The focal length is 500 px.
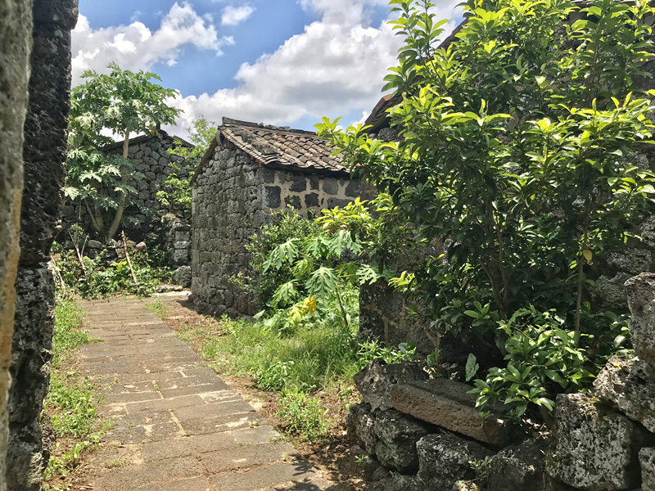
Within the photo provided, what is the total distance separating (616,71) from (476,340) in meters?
1.81

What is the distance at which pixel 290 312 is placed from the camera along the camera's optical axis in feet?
20.3

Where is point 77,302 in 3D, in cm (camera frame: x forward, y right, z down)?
(1084, -548, 125)

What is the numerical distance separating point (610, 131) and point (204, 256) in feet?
28.9

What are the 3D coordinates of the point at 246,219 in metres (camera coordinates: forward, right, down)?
(8.37, -1.38, -0.44)

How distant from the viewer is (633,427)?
193cm

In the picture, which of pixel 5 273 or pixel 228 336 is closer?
pixel 5 273

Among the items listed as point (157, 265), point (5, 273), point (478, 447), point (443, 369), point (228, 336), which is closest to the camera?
point (5, 273)

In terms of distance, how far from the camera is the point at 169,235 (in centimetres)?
1388

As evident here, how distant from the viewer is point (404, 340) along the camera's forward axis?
14.5 ft

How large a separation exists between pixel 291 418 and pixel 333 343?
1295 millimetres

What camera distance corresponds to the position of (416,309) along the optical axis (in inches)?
138

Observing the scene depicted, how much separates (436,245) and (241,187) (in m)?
5.03

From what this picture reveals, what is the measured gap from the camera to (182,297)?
11.7m

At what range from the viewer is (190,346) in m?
6.79

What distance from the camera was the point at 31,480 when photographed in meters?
1.80

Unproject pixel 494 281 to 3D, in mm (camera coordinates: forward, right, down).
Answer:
(2854, 965, 205)

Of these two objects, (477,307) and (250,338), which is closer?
(477,307)

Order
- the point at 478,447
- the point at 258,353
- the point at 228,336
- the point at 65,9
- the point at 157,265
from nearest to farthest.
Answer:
1. the point at 65,9
2. the point at 478,447
3. the point at 258,353
4. the point at 228,336
5. the point at 157,265

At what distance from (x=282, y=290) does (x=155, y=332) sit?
8.29 ft

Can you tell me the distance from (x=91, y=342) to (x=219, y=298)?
109 inches

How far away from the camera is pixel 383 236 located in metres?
3.40

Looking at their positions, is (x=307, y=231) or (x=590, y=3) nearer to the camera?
(x=590, y=3)
